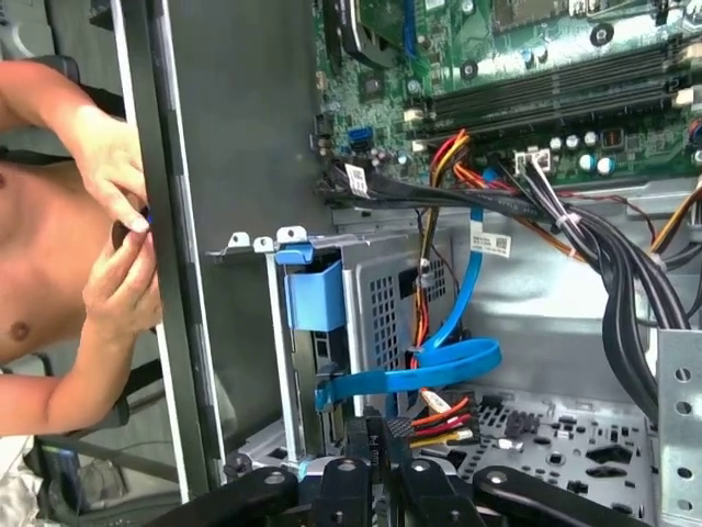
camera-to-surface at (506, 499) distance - 10 centimetres
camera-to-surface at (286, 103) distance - 31 centimetres
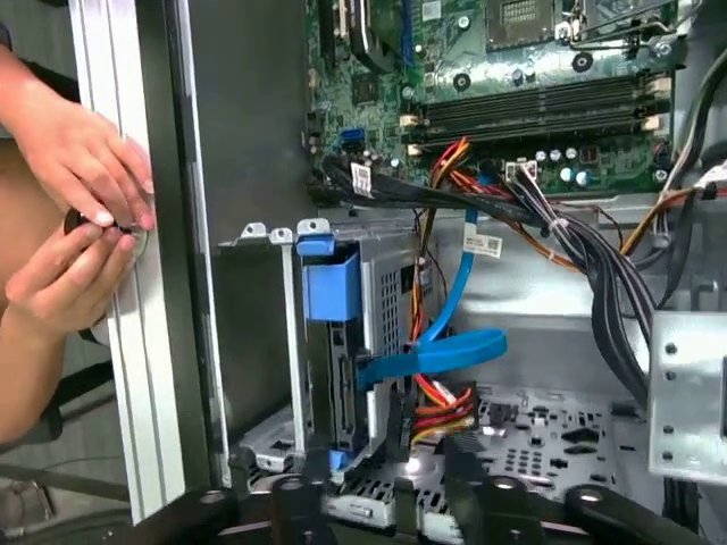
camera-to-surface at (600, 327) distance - 20 centimetres
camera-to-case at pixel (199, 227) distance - 22 centimetres
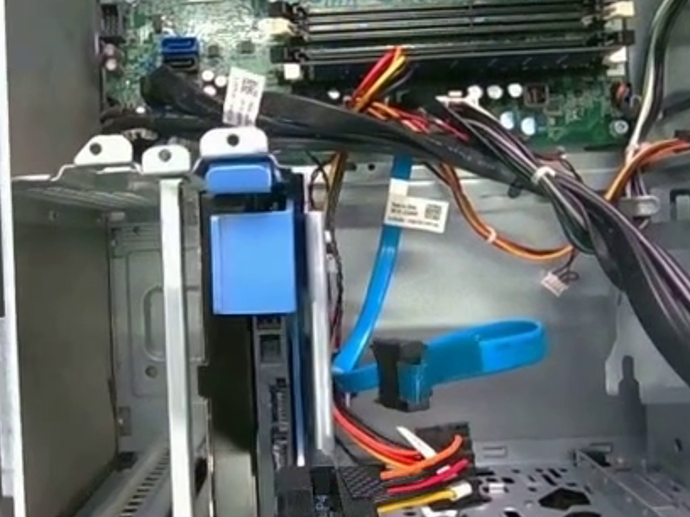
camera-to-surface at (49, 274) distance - 23 centimetres
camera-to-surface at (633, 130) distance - 32 centimetres
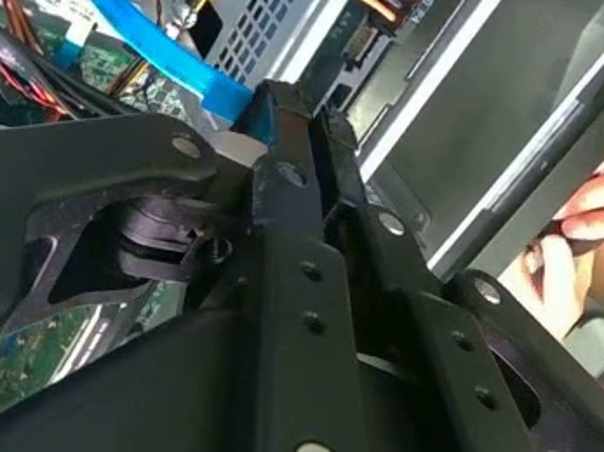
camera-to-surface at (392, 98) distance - 21 centimetres
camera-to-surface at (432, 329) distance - 9 centimetres
